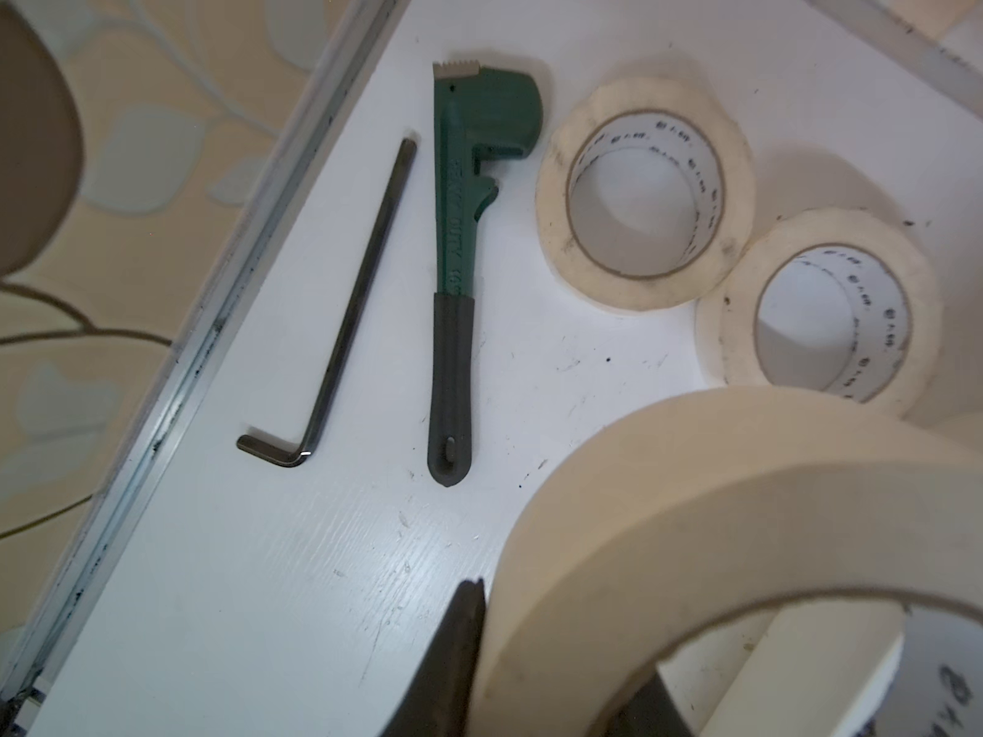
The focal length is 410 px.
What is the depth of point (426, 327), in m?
0.254
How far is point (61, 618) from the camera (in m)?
0.298
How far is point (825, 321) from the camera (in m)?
0.246
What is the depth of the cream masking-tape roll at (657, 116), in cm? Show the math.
Actual span ≈ 11.0 cm
Opposite edges: (536, 195), (753, 195)
Span in pixels = 753 - 536 = 217 px
Depth = focal length * actual span / span in pixels = 410 * 11.0 / 217 = 20.8 cm
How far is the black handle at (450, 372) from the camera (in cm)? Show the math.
Actual span ≈ 10.5 cm
Opposite edges: (449, 485), (452, 295)
Span in pixels = sqrt((452 - 449)^2 + (485 - 295)^2) = 190 px
Depth = focal length * actual span / span in pixels = 410 * 10.5 / 190 = 22.7 cm
